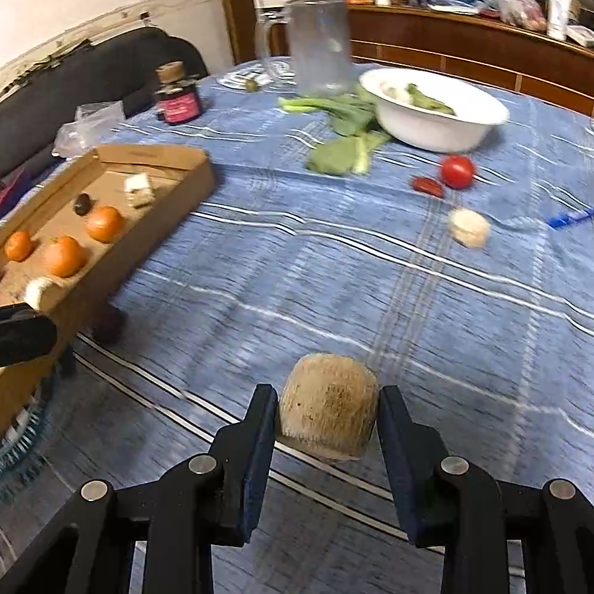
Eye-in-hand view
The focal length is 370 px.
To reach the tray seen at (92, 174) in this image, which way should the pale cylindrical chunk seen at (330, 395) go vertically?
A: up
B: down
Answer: A
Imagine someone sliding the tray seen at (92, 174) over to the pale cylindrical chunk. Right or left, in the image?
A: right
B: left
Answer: A
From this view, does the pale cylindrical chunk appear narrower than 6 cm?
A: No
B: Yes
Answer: B
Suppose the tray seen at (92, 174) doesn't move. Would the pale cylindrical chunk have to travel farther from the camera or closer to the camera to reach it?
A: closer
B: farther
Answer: B
